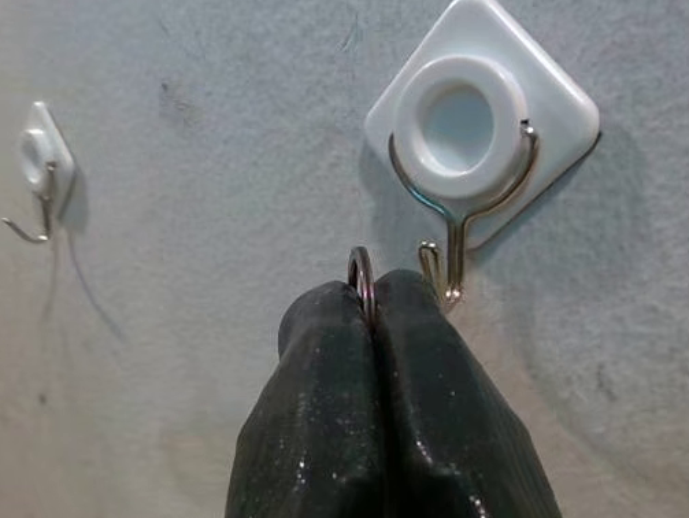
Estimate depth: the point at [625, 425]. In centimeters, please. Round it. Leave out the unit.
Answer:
11
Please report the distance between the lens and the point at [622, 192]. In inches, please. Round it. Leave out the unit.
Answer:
4
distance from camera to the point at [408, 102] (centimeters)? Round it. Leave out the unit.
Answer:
12
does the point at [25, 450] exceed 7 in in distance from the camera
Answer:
yes
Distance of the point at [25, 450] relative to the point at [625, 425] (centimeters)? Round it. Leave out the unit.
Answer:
41
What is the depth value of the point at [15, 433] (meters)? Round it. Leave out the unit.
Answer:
0.39
